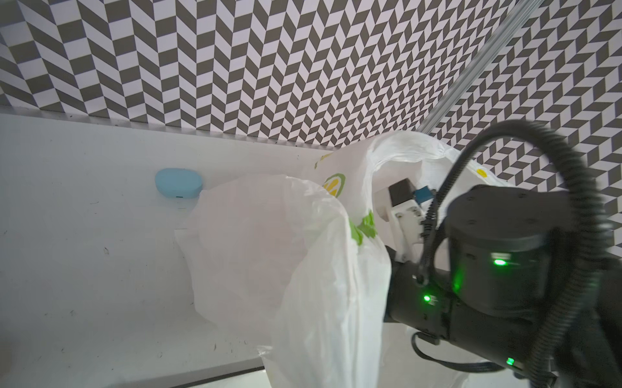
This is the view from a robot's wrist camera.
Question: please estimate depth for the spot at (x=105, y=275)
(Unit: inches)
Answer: 9.9

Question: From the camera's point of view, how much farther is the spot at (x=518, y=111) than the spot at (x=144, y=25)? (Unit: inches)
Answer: 9.4

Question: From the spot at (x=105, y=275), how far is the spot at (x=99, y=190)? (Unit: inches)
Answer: 4.8

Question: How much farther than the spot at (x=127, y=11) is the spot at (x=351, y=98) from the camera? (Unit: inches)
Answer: 9.6

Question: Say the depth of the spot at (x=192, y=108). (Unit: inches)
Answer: 16.2

